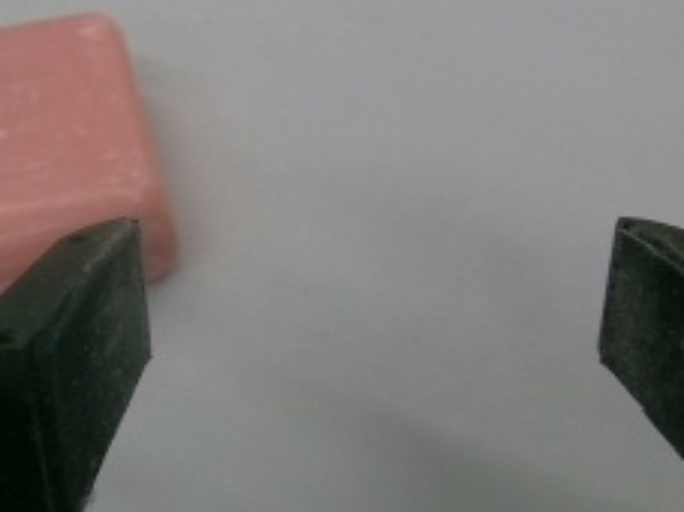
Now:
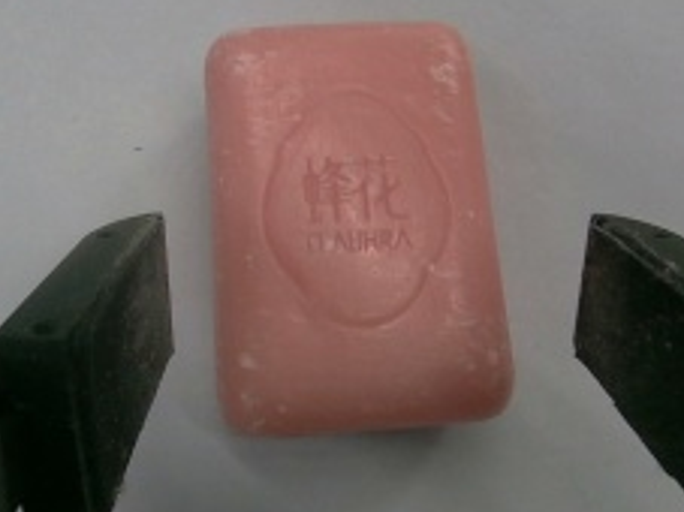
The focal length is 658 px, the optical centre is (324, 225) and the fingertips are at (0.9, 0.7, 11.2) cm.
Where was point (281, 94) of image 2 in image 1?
out of view
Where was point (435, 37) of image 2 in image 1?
[86, 17]
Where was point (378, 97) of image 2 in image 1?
[40, 54]
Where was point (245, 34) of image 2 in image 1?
out of view
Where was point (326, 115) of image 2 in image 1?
[1, 71]
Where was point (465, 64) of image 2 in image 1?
[112, 28]
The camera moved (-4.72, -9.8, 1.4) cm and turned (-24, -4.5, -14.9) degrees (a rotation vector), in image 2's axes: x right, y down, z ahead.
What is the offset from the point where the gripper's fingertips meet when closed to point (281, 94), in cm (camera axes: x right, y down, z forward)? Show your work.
Match in image 1: out of view, so can't triangulate
Depth by eye ≈ 11.8 cm
Right of the camera = (x - centre x) * depth / focal length = (281 - 324) * 11.8 / 658 = -0.8 cm
Down from the camera = (y - centre y) * depth / focal length = (94 - 225) * 11.8 / 658 = -2.3 cm
From the fingertips = (right, down, depth) - fingertips = (-0.8, -2.3, 11.8) - (0.9, 0.7, 11.2) = (-1.7, -3.0, 0.6) cm
Is that point where the fingertips would close? no
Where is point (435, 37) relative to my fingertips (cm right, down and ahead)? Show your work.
Match in image 1: (86, 17)
Lens distortion: small
Without the rotation = (86, 17) rotated by (24, 4.5, 14.9) degrees = (202, -414)
Parallax in y = -414 - 37 = -451 px
Pixels from centre = -414 - 225 = -639 px
Depth = (focal length * move down - pixels from centre * move ahead) / parallax = (658 * (-9.8) - (-639) * 1.4) / (-451) = (-6448.4 - (-894.6)) / (-451) = -5553.8 / (-451) = 12.3 cm
Right of the camera = (x - centre x) * depth / focal length = (435 - 324) * 12.3 / 658 = 2.1 cm
Down from the camera = (y - centre y) * depth / focal length = (37 - 225) * 12.3 / 658 = -3.5 cm
From the fingertips = (right, down, depth) - fingertips = (2.1, -3.5, 12.3) - (0.9, 0.7, 11.2) = (1.2, -4.2, 1.1) cm
Is that point where the fingertips would close? no
